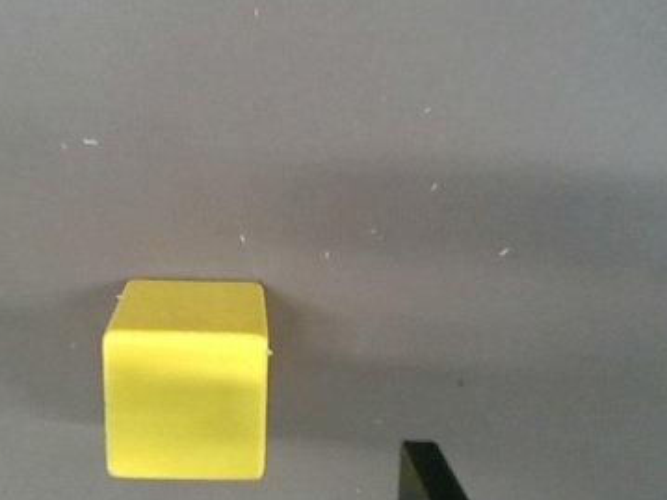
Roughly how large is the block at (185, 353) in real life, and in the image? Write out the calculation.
Actual size ~ 6.5 cm
Opposite edges: (185, 281), (185, 478)
Size in the image = 478 - 281 = 197 px
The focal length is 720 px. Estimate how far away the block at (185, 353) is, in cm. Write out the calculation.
Depth = focal length * actual size / size in the image = 720 * 6.5 / 197 = 23.8 cm
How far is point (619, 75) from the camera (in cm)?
24.1
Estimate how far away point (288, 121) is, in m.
0.247
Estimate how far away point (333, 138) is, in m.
0.248
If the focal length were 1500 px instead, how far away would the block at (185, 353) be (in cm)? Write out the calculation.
Depth = focal length * actual size / size in the image = 1500 * 6.5 / 197 = 49.5 cm
